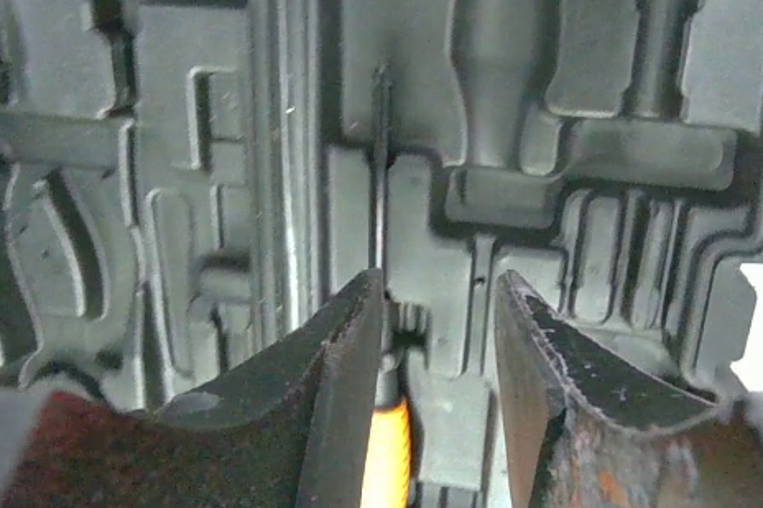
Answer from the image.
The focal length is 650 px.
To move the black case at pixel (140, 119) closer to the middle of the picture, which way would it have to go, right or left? Right.
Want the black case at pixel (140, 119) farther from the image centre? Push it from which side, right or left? Right.
